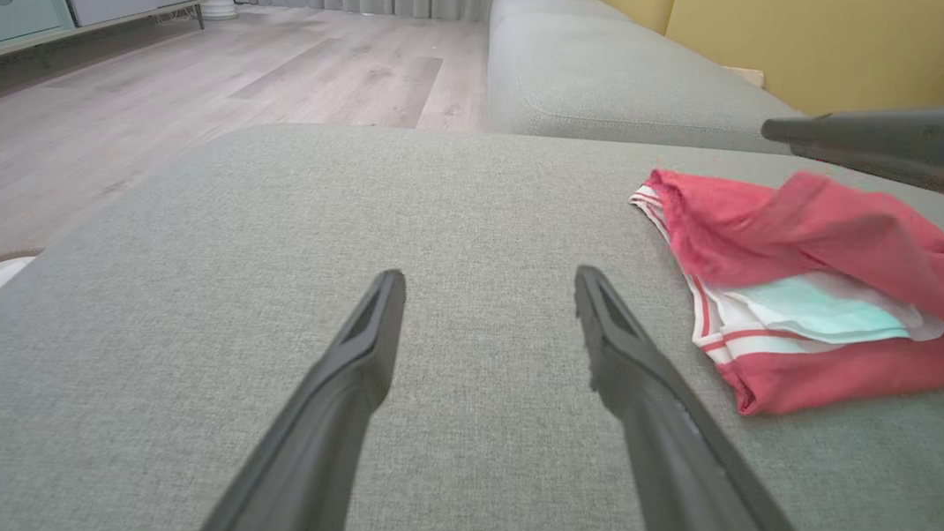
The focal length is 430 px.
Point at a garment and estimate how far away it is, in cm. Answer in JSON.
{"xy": [752, 235], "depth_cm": 24.4}
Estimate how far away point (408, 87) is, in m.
1.876
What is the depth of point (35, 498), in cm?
15.8
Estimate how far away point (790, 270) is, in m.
0.241
